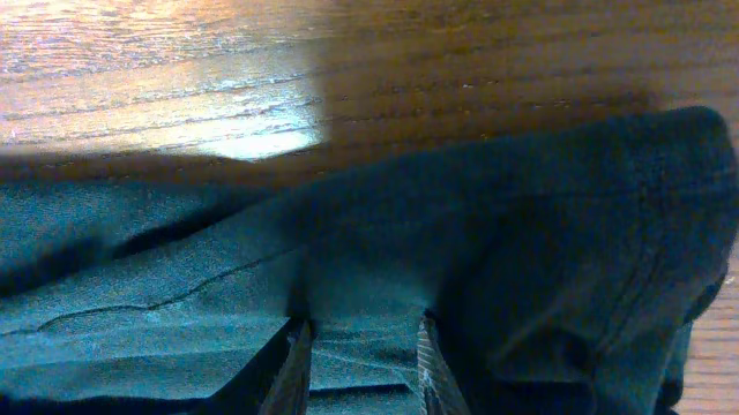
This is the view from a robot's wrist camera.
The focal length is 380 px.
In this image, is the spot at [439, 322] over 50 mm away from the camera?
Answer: Yes.
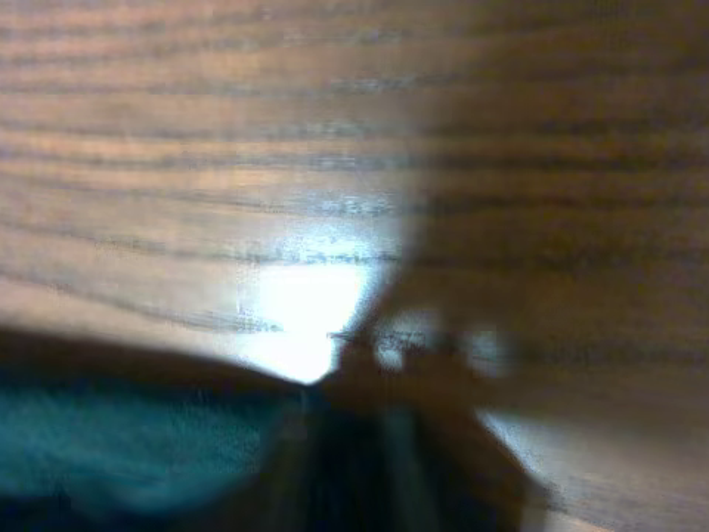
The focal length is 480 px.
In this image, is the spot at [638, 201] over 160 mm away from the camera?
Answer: No.
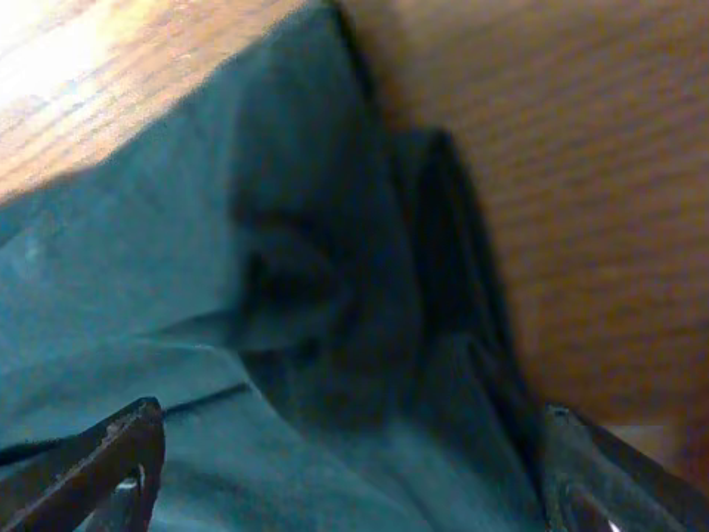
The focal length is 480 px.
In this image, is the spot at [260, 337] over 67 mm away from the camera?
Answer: Yes.
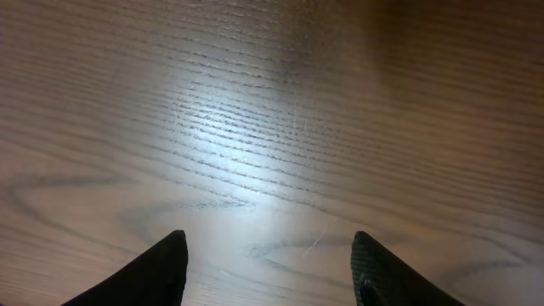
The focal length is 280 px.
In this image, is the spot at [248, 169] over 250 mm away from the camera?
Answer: No.
